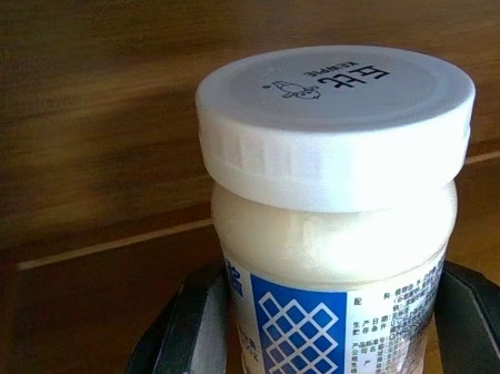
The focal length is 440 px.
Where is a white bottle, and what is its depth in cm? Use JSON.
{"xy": [333, 145], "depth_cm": 6.5}
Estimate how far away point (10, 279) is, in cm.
17.0
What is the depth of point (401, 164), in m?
0.069
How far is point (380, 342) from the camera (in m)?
0.091
